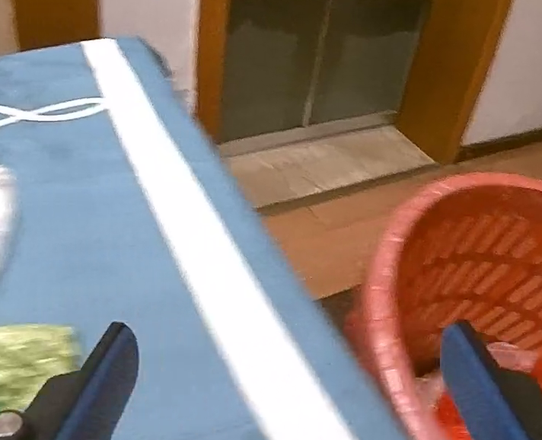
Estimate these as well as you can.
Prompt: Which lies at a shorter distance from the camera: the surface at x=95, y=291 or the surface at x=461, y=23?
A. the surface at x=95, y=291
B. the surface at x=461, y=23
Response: A

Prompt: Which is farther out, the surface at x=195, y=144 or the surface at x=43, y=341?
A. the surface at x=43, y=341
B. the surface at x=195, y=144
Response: B

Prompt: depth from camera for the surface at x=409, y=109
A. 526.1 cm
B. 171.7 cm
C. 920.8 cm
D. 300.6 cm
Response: B

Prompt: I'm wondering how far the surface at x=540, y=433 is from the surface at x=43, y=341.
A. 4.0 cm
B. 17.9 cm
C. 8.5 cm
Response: B

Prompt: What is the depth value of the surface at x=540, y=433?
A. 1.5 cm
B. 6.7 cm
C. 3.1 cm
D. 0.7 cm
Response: B

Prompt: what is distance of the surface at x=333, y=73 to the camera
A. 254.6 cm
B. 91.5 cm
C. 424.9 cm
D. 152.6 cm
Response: D

